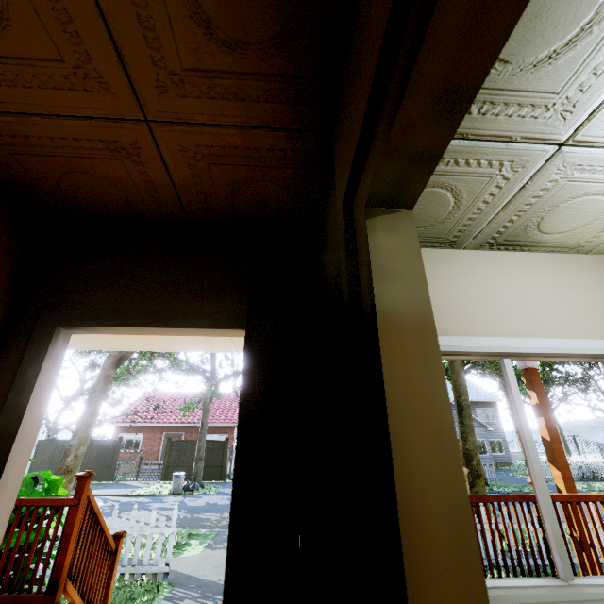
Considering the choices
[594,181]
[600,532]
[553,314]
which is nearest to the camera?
[594,181]

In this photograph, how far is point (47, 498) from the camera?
10.2 ft

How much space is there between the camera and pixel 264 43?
3.67 feet

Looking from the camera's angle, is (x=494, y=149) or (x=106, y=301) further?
(x=106, y=301)

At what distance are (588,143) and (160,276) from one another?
252 centimetres

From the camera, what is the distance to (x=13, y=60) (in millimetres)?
1170

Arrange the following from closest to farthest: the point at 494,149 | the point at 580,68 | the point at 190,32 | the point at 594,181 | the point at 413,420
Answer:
the point at 413,420
the point at 190,32
the point at 580,68
the point at 494,149
the point at 594,181

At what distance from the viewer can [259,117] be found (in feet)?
4.50

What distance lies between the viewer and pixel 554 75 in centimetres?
121

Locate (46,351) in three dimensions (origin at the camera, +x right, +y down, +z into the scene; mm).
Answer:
(-1516, 294, 1793)

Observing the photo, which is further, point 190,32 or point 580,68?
point 580,68

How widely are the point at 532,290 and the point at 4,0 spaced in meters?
3.06

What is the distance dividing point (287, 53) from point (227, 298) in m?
1.34

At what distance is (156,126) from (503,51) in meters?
1.47

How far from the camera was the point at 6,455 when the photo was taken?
61.5 inches

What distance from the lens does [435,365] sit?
72 cm

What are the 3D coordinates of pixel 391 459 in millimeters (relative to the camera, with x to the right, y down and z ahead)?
(189, 332, 639)

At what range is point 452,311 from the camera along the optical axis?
6.82 ft

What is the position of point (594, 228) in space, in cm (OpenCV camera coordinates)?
(201, -50, 208)

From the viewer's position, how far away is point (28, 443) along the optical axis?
168 centimetres

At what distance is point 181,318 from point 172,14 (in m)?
1.45

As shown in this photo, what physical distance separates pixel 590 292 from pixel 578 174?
40.6 inches

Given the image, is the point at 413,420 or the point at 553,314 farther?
the point at 553,314
